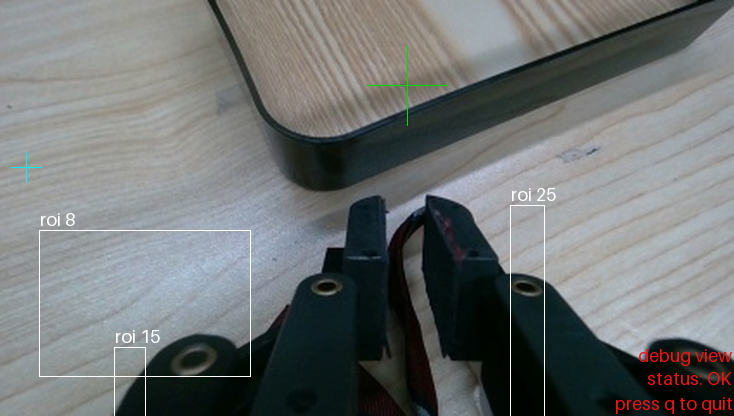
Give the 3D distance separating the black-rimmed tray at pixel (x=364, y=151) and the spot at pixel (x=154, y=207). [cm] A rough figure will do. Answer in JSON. {"result_cm": 7}
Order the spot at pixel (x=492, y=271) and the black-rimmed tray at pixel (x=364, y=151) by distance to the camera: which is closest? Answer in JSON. {"result": "spot at pixel (x=492, y=271)"}
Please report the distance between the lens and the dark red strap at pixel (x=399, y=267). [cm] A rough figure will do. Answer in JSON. {"result_cm": 10}
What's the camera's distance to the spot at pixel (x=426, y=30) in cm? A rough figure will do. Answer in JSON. {"result_cm": 15}
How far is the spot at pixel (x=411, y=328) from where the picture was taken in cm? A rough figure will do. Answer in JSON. {"result_cm": 9}
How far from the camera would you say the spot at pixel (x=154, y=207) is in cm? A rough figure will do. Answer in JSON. {"result_cm": 12}
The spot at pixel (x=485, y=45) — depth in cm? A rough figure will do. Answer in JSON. {"result_cm": 15}
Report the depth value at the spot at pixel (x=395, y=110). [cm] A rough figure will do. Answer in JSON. {"result_cm": 13}
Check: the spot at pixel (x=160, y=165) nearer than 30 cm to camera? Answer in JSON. {"result": true}
